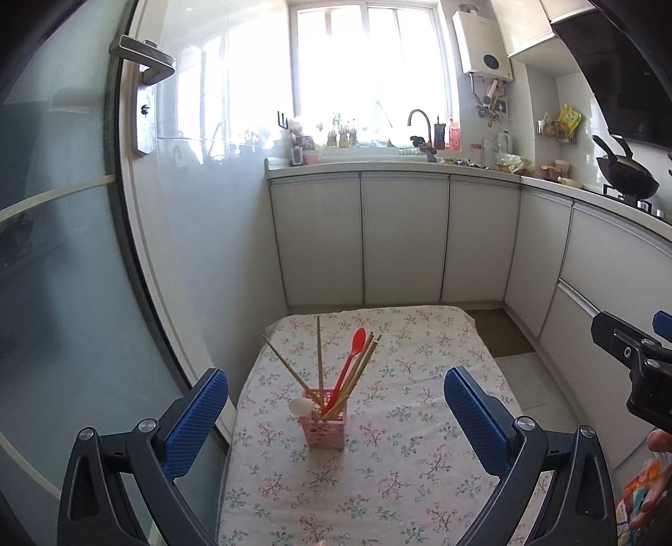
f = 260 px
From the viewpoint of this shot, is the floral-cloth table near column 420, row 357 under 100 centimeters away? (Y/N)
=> Y.
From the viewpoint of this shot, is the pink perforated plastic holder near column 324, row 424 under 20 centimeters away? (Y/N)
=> N.
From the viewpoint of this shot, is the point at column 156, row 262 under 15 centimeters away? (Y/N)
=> N.
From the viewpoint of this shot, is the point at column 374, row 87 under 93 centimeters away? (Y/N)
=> N.
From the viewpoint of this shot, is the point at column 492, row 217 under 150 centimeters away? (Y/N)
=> Y.
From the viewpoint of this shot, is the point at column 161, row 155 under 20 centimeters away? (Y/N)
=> N.
